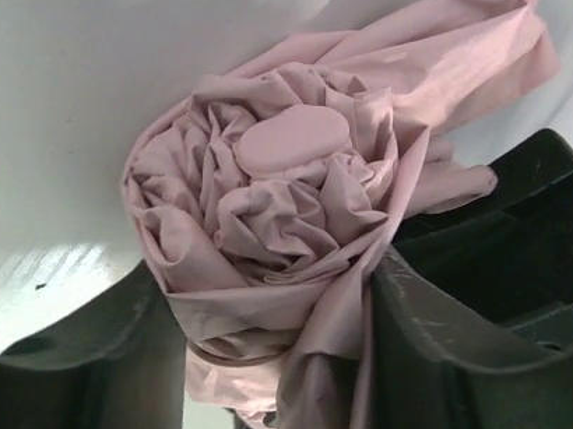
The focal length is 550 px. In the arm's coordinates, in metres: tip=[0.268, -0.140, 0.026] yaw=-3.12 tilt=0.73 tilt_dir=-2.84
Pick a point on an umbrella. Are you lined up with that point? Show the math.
Umbrella: at (281, 190)
Going straight down, the gripper lands at: (219, 195)
Error right in the image ≈ -0.012 m, after correcting for the viewing angle (in raw pixels, the point is right of the landing spot)
Error up in the image ≈ 0.036 m
Image right, in the arm's axes = (cos(yaw), sin(yaw)) = (cos(-3.12), sin(-3.12)) = (-1.000, -0.022)
Image up, in the arm's axes = (-sin(yaw), cos(yaw)) = (0.022, -1.000)
Move = error right × image right + error up × image up = -0.012 × (-1.000, -0.022) + 0.036 × (0.022, -1.000) = (0.013, -0.036) m
New position = tip + move = (0.268, -0.140) + (0.013, -0.036) = (0.281, -0.176) m
Distance to move = √(0.013² + (-0.036)²) = 0.038 m
Lined up (within 0.02 m)? 0.038 ≥ 0.02, so no
